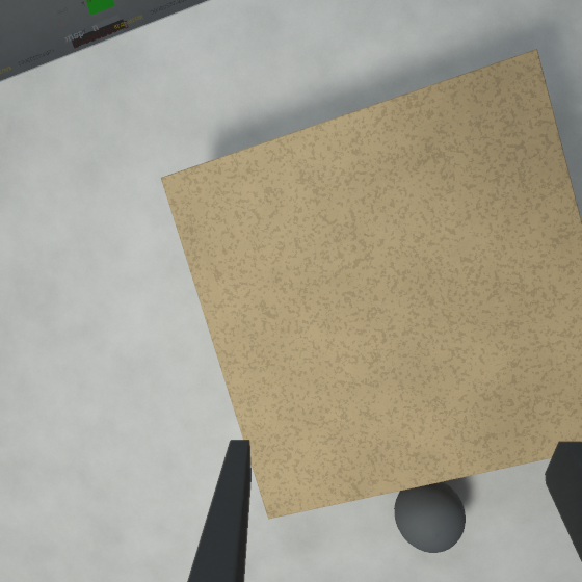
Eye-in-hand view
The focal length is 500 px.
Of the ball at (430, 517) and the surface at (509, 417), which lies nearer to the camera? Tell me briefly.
Pretty sure it's the surface at (509, 417).

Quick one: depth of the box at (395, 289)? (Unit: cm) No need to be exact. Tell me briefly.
Around 33 centimeters.

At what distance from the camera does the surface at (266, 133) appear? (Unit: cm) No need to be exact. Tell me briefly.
Roughly 43 centimeters.

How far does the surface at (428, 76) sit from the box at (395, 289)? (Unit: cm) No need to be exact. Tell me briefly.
I'd say 19 centimeters.

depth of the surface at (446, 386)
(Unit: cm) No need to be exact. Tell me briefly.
It's roughly 34 centimeters from the lens.

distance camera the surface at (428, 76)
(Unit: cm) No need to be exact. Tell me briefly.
Looks like 41 centimeters.

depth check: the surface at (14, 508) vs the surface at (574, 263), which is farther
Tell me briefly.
The surface at (14, 508) is deeper.

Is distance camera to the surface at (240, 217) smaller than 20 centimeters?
no

